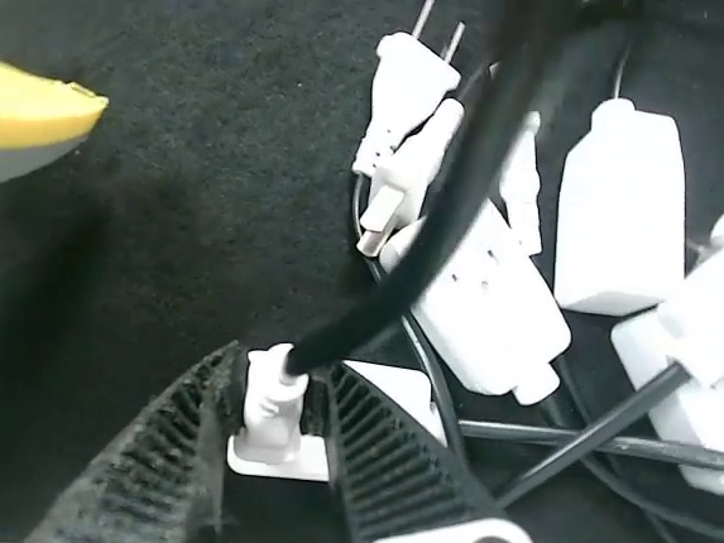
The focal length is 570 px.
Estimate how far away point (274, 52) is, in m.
0.165
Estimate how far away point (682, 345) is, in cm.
14.2
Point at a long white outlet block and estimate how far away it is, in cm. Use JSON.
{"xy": [489, 303], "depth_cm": 14.1}
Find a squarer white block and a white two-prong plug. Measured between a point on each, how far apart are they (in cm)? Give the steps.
Squarer white block: at (619, 208), depth ≈ 13.9 cm
White two-prong plug: at (273, 418), depth ≈ 12.2 cm
Difference across the image ≈ 9.5 cm
Depth difference = 13.9 - 12.2 = 1.7 cm
Straight-line distance = √(difference across the image² + depth difference²) = √(9.5² + 1.7²) = 9.7 cm
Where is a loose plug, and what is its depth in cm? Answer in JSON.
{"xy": [411, 73], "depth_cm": 15.9}
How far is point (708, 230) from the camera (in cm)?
16.4
